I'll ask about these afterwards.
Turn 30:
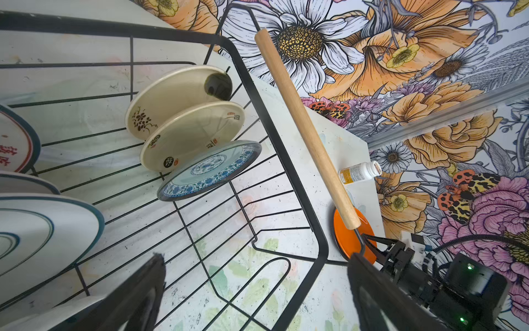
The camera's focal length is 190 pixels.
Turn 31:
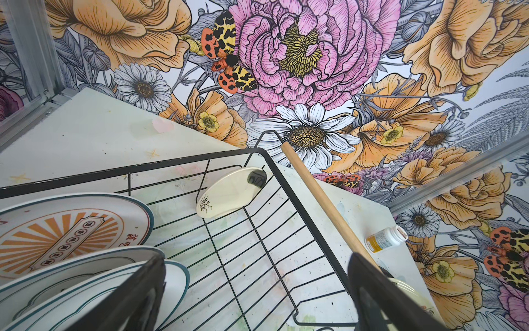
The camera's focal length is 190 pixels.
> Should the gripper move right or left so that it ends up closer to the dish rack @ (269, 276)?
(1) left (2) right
2
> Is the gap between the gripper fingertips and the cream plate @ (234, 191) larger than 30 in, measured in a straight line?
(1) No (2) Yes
1
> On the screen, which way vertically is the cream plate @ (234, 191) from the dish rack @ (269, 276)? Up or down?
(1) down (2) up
2
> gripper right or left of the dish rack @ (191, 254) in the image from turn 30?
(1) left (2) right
2
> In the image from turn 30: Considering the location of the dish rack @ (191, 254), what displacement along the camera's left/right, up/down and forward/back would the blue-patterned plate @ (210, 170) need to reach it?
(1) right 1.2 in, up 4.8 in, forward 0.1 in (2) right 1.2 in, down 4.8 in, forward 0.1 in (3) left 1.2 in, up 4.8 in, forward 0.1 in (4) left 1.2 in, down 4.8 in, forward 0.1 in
4
